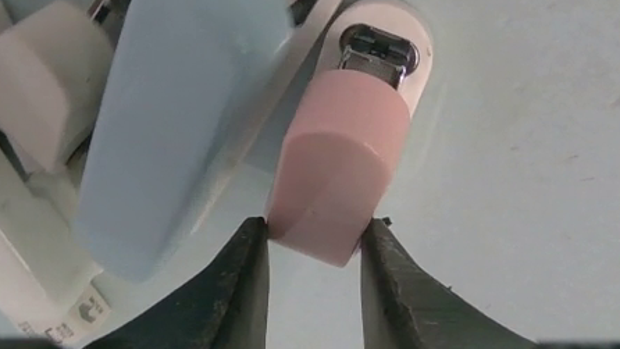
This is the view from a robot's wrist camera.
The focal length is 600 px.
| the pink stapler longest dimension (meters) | 0.064 |
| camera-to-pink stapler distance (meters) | 0.116 |
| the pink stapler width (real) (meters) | 0.023 |
